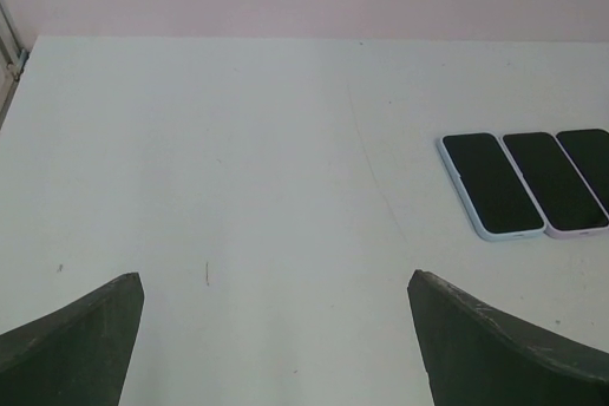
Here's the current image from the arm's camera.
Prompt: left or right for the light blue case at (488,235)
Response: That's right.

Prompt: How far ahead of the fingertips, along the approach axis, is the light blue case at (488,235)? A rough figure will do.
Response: About 21 centimeters, forward only.

